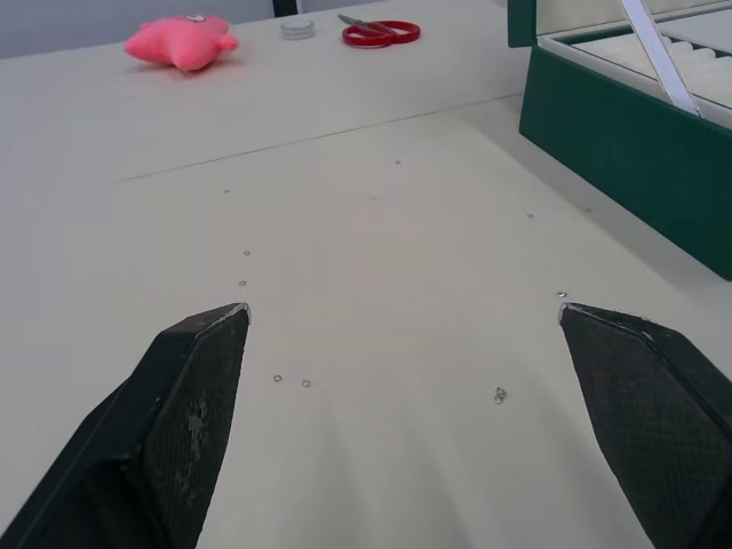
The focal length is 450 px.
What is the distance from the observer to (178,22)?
462 mm

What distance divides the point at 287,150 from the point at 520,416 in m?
0.243

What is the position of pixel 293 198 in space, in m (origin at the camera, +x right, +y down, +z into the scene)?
(-0.044, -0.046, 0.273)

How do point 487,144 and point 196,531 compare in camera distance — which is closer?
point 196,531

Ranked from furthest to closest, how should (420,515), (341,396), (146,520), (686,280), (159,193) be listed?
(159,193) > (686,280) > (341,396) > (420,515) > (146,520)

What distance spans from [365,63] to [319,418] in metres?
0.405

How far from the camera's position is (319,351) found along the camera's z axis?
183 mm

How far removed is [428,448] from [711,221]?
16.3 cm

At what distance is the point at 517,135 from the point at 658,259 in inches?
5.55

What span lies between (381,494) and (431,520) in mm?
17

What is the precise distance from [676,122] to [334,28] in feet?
1.602

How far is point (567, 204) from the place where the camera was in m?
0.250

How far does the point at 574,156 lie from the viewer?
0.886 ft

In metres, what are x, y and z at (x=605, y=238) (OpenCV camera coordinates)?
(0.120, -0.018, 0.225)

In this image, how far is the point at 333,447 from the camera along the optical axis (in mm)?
151

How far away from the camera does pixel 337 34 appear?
1.823 ft

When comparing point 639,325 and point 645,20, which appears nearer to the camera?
point 639,325

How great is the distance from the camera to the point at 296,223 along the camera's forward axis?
25.3 centimetres

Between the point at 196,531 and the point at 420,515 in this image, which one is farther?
the point at 420,515

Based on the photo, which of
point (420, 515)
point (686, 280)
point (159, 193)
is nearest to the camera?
point (420, 515)

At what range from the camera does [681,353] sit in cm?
6.8

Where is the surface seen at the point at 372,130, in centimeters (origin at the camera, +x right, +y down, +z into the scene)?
(0.4, -10.6, 33.6)

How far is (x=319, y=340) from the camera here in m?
0.187
